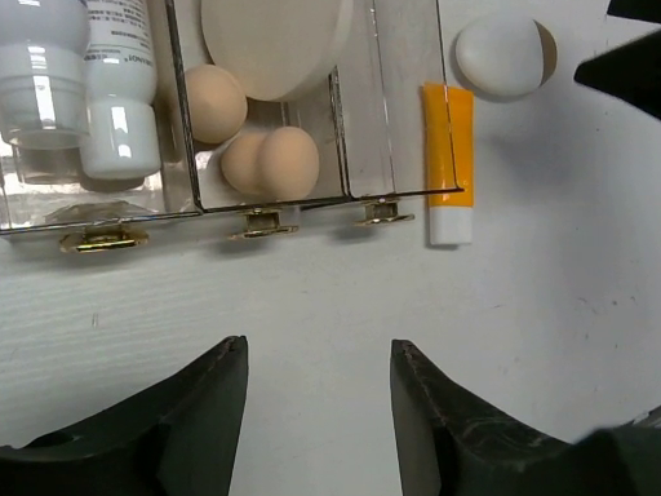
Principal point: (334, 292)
Using a camera-centered coordinate system with x right, y down, z forward, where is the orange white-capped tube, in centimeters?
Answer: (8.4, -13.6, 36.7)
In the camera's frame, with x right, y down, z forward, what is the (x, y, z) position of the beige egg-shaped sponge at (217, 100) in centimeters?
Answer: (-5.6, -9.2, 24.0)
